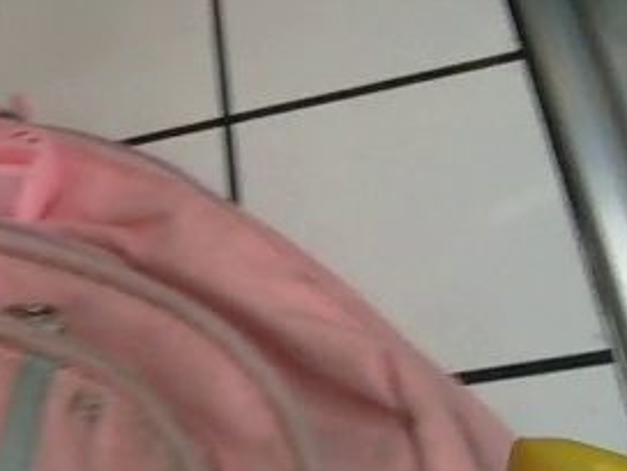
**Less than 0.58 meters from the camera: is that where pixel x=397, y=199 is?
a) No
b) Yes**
b

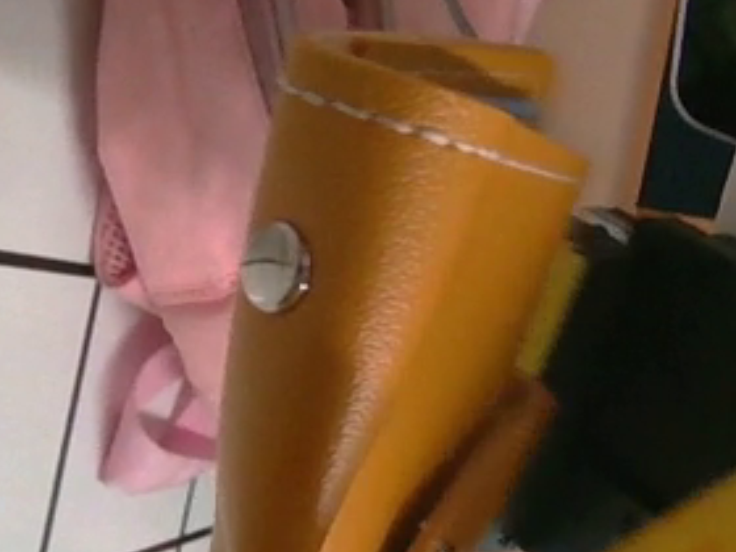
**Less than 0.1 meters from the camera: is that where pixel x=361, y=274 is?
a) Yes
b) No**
a

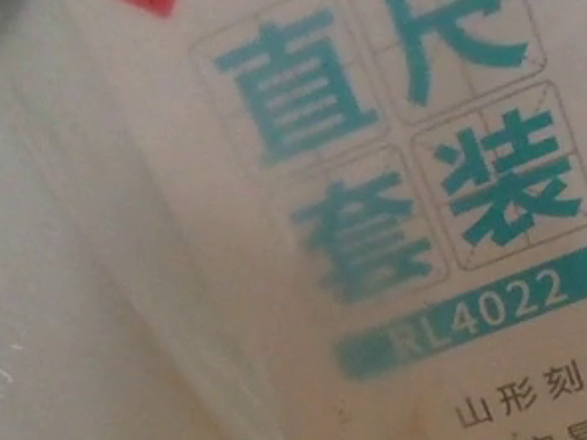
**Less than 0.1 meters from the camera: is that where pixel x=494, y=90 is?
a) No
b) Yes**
b

